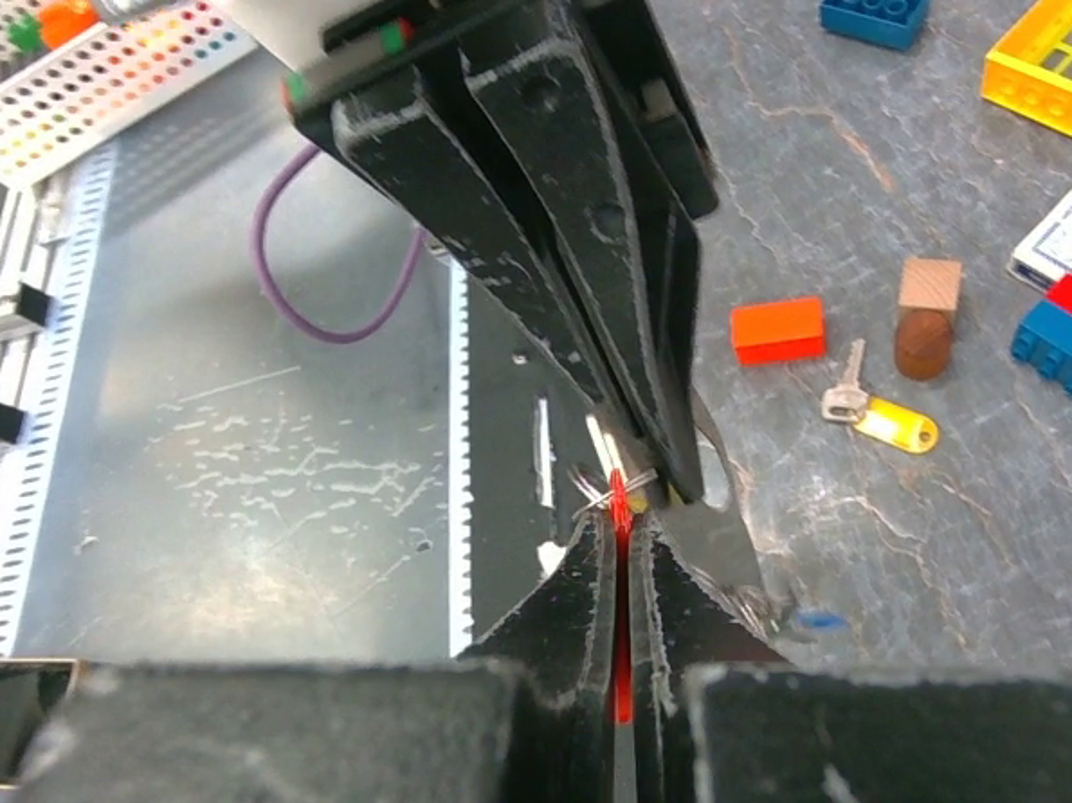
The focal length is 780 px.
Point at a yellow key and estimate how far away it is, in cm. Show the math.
Location: (899, 427)
Edges: (866, 414), (935, 440)
Size in the image = √((935 - 866)² + (440 - 414)²) = 74 px
Physical size ≈ 3.9 cm
Depth = focal length · physical size / size in the image = 780 · 3.9 / 74 = 41.1 cm
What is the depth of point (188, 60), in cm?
67.3
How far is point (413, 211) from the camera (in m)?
0.164
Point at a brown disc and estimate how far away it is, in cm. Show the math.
Location: (921, 342)
Edges: (916, 379), (929, 310)
Size in the image = √((929 - 916)² + (379 - 310)²) = 70 px
Physical size ≈ 3.8 cm
Depth = focal length · physical size / size in the image = 780 · 3.8 / 70 = 42.3 cm
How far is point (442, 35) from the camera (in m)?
0.143
